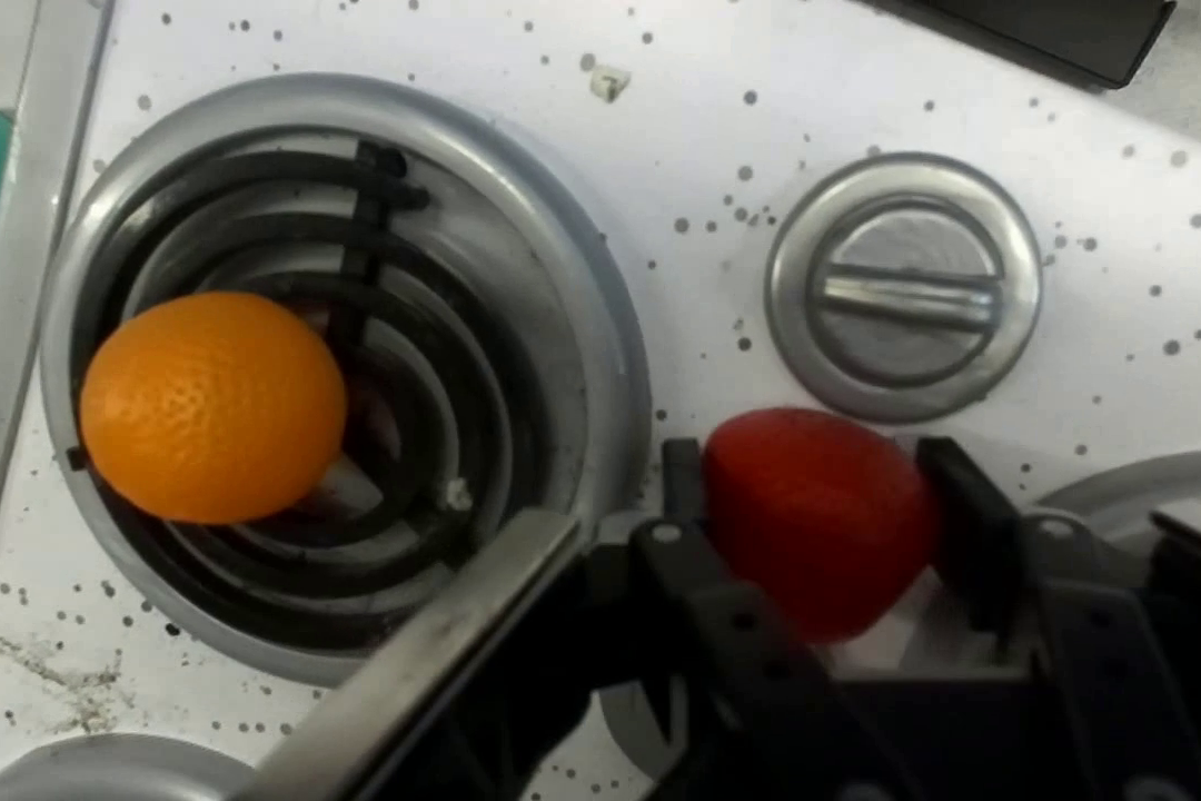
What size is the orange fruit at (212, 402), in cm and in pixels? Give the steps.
True size ~ 4.5 cm
Endpoints: (212, 293), (212, 525)
Size in the image = 525 - 293 = 232 px
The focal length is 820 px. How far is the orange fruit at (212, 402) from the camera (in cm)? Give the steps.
Distance = focal length * true size / size in the image = 820 * 4.5 / 232 = 15.9 cm
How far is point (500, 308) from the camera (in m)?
0.18
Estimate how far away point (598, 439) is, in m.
0.18
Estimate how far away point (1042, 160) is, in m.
0.16
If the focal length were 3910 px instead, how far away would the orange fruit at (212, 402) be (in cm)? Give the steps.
Distance = focal length * true size / size in the image = 3910 * 4.5 / 232 = 75.8 cm
